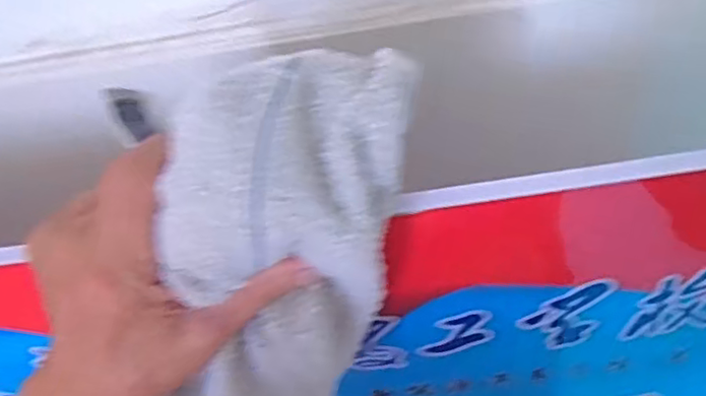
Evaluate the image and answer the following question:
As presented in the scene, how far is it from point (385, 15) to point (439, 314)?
0.180m

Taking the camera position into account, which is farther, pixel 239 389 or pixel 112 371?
pixel 239 389

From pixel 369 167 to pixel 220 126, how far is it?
5.6cm

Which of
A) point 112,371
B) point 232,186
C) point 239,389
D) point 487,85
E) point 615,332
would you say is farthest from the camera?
point 487,85

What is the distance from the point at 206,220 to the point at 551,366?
0.787 feet

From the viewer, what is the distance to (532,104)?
453 millimetres

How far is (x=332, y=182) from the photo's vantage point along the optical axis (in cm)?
24.2

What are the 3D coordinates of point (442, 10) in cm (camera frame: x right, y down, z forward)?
(5.3, -11.2, 39.2)

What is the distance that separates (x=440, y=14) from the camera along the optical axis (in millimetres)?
391

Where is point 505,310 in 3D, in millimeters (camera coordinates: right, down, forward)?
(80, 59, 339)

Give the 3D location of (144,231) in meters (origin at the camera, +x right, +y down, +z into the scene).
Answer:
(-0.079, 0.013, 0.251)

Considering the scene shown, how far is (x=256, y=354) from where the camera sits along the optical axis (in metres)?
0.308

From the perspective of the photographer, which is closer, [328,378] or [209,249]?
[209,249]

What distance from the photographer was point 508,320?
1.125 ft

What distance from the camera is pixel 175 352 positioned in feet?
0.897

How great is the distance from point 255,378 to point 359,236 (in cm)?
10.4

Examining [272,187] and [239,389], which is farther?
[239,389]

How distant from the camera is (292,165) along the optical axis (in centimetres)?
23.5

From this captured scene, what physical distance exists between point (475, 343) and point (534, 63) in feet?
0.649

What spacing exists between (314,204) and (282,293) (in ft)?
0.209

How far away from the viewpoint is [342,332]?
30.2cm

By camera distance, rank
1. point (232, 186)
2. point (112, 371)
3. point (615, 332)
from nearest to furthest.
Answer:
point (232, 186) → point (112, 371) → point (615, 332)

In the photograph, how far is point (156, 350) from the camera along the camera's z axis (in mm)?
268
